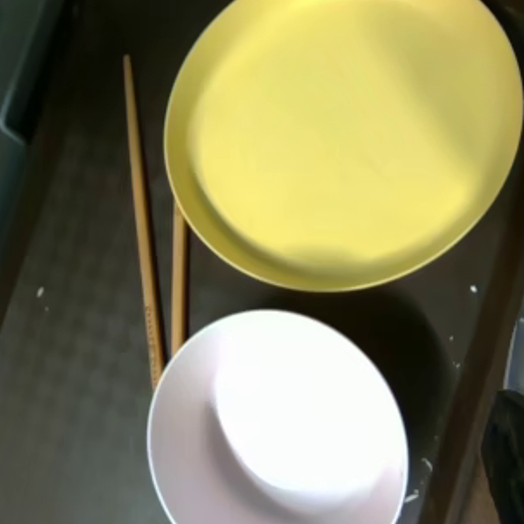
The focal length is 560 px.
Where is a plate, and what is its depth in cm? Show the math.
Pixel: (345, 113)
Edge pixels: (166, 122), (521, 122)
Apparent size = 521 − 166 = 355 px
Physical size ≈ 18.6 cm
Depth = focal length × physical size / apparent size = 560 × 18.6 / 355 = 29.3 cm
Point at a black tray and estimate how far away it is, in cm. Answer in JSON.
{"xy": [40, 478], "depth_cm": 34.5}
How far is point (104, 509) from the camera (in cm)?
32.4
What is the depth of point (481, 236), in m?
0.274
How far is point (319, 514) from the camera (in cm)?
27.5
